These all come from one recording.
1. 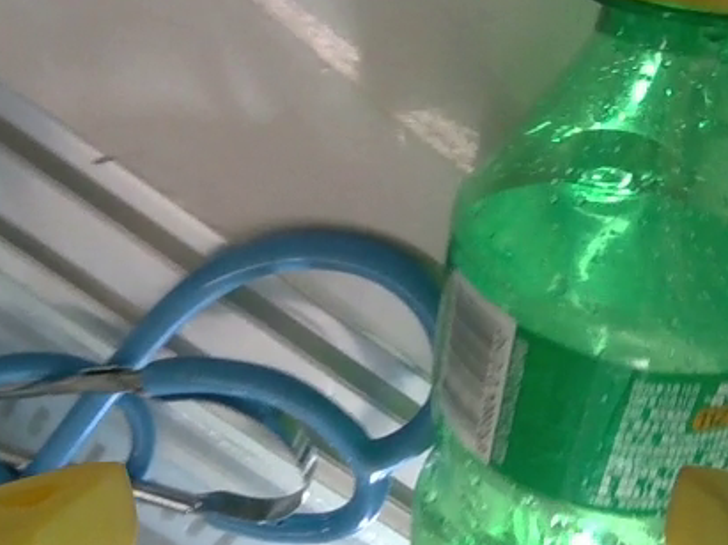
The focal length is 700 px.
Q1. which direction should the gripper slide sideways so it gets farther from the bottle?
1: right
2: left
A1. 2

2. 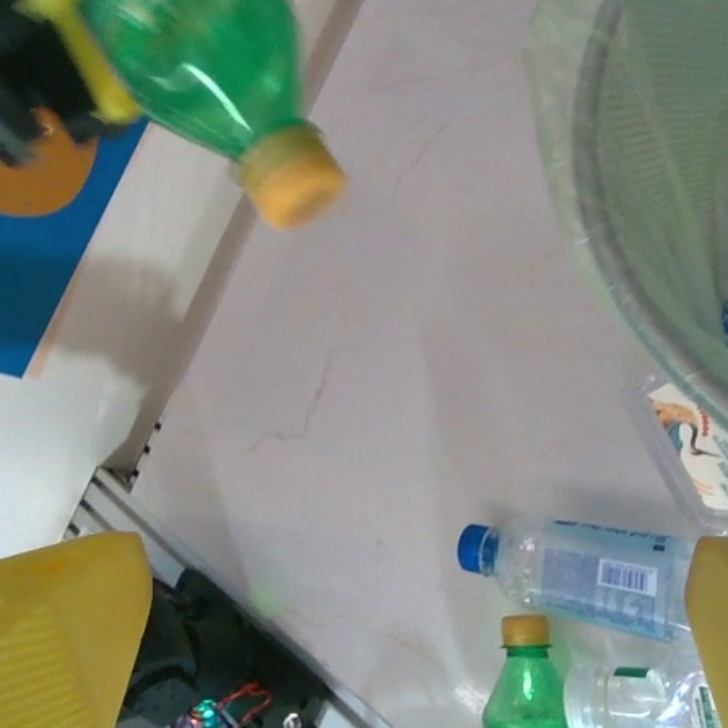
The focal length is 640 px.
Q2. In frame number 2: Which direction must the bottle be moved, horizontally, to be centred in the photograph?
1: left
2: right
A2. 2

